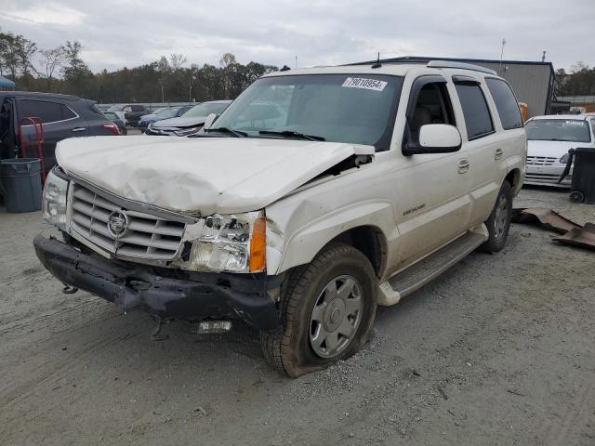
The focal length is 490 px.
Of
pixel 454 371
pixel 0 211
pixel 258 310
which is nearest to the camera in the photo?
pixel 258 310

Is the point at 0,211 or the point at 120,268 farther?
the point at 0,211

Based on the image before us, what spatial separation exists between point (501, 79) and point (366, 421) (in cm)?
473

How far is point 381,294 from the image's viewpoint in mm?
3510

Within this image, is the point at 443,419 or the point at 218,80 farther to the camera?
the point at 218,80

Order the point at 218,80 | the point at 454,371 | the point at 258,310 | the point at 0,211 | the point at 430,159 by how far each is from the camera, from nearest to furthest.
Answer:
the point at 258,310 < the point at 454,371 < the point at 430,159 < the point at 0,211 < the point at 218,80

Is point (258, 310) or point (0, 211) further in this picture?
point (0, 211)

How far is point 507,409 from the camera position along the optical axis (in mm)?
2854

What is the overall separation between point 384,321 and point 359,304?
0.78m

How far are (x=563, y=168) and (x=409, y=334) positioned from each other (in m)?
8.27

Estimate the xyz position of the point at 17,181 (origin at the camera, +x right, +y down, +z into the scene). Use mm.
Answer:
(-4445, -656, 7742)

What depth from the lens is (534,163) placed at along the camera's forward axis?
1053 cm

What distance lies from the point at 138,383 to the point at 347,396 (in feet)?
4.29

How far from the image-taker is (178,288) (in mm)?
2611

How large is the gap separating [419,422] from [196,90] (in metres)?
58.1

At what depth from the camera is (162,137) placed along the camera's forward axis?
3982mm

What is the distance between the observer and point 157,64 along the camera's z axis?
5925 centimetres

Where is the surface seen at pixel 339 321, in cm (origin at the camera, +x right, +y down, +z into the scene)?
(27, 64, 317)

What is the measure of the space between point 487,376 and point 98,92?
54280mm

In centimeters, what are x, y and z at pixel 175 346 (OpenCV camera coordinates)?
(-88, 89, 352)

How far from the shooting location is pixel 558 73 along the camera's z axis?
74.2 metres

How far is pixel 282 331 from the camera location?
2.82m

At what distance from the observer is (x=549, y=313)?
4.22 metres
